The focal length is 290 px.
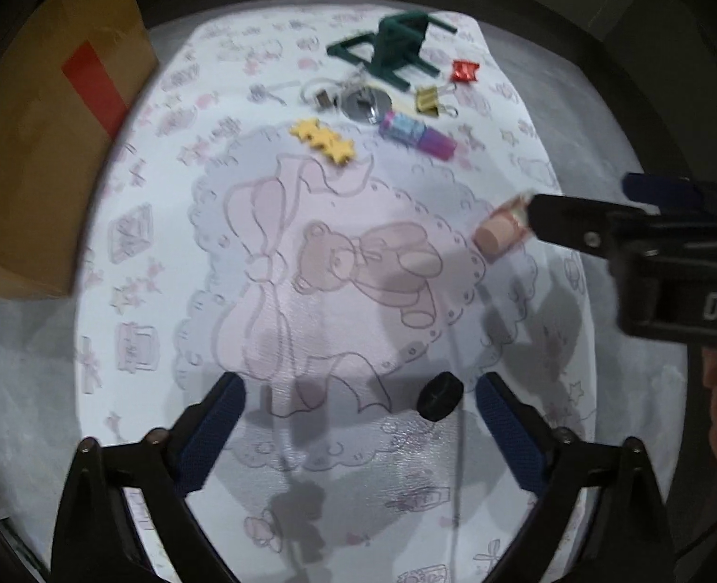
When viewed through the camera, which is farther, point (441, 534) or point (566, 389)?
point (566, 389)

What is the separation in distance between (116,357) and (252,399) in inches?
3.90

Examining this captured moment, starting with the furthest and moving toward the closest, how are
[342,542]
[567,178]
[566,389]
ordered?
[567,178] → [566,389] → [342,542]

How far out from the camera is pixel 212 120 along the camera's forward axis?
0.18 m

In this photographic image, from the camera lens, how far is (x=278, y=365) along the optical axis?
0.469ft

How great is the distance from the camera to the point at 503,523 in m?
0.13

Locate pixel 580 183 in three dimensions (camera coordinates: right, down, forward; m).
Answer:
(0.213, -0.104, 0.201)

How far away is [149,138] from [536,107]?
0.38 meters

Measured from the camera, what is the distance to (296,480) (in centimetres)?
12.9

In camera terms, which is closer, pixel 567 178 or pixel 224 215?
pixel 224 215

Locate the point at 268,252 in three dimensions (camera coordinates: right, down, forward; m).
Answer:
(-0.051, -0.022, 0.157)

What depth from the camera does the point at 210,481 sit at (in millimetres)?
123

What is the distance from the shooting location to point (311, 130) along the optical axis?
6.94 inches

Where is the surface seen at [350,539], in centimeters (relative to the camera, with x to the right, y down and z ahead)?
(-0.4, 14.4, 12.2)

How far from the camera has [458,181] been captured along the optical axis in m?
0.18

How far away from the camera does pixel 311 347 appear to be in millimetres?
147

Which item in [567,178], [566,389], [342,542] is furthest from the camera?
[567,178]

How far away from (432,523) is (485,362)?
0.10 m

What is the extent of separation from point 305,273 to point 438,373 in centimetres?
9.1

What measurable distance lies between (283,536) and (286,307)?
0.449 feet

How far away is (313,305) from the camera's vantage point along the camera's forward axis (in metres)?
0.15

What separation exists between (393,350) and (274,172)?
131 mm

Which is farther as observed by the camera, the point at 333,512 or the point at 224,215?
the point at 224,215
